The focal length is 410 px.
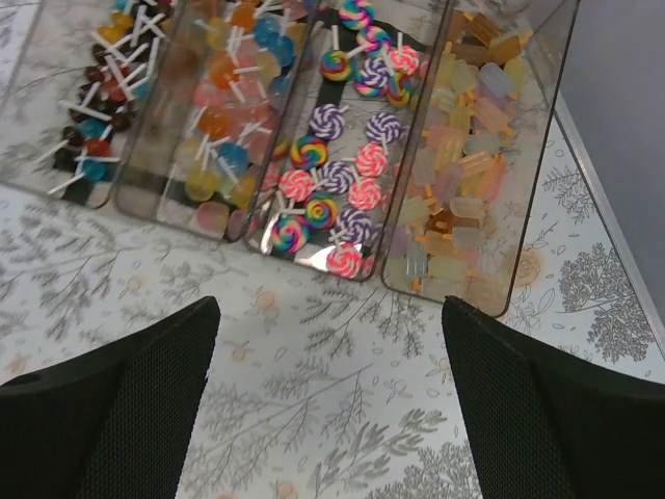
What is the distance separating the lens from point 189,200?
293 millimetres

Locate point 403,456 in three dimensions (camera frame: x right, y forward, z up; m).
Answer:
(0.050, 0.285, -0.143)

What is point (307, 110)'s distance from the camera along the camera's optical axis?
1.006 ft

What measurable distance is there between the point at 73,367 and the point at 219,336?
0.208 meters

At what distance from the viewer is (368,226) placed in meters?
0.296

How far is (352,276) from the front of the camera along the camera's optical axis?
290 mm

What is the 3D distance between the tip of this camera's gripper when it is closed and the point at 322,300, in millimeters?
145

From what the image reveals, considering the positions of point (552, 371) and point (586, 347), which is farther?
point (586, 347)

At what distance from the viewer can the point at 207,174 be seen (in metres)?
0.287

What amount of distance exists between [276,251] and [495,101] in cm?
19.6

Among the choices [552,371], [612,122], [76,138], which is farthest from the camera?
[612,122]

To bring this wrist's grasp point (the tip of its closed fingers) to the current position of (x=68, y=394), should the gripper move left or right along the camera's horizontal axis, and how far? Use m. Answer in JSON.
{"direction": "left", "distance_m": 0.043}

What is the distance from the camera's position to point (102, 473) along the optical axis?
7.7cm

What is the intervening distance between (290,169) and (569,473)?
257 mm

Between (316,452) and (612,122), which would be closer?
(316,452)

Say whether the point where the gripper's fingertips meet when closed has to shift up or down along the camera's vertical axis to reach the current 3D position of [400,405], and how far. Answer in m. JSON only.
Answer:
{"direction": "down", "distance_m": 0.088}

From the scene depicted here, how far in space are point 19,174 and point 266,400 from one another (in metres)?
0.241

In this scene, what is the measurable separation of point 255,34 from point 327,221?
0.146m

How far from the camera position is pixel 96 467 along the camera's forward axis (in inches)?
2.94

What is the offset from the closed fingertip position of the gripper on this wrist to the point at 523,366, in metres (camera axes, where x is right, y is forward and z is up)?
(0.042, -0.062, -0.005)

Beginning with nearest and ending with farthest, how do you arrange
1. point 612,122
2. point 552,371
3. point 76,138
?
point 552,371 < point 76,138 < point 612,122

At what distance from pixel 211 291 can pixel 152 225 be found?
0.065 metres

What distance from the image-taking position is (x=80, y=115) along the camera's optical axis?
11.06 inches

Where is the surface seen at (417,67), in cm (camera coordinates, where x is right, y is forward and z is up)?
(6.3, 30.5, 14.1)

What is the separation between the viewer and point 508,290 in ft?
0.982

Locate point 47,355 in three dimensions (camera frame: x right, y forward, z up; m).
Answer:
(-0.199, 0.281, -0.070)

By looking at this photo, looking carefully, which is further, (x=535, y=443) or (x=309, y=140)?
(x=309, y=140)
